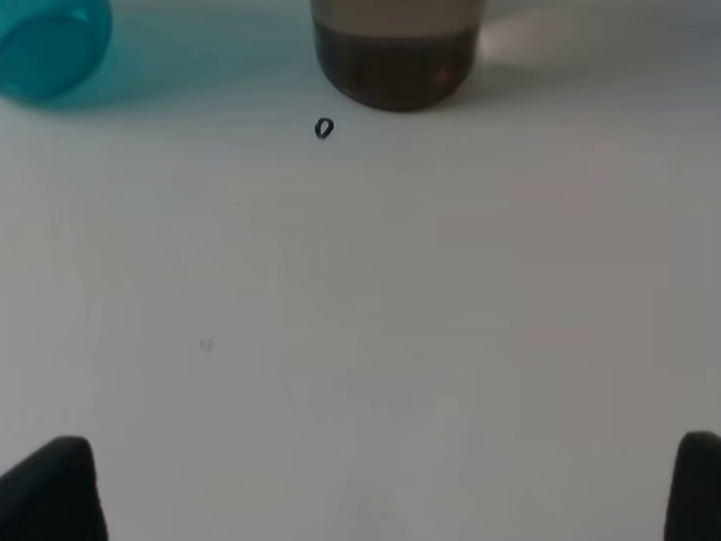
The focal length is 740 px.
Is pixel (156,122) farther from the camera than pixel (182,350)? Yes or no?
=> yes
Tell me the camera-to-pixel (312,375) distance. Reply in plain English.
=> Looks like 23.5 cm.
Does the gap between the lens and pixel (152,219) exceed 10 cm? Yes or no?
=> yes
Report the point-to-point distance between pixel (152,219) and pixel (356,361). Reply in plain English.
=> Roughly 9.3 cm in a straight line.
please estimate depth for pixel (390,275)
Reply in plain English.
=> Estimated at 25.3 cm.
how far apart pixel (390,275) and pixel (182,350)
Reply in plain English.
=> About 7.4 cm apart.
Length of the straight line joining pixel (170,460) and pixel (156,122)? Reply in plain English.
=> I'd say 13.4 cm.
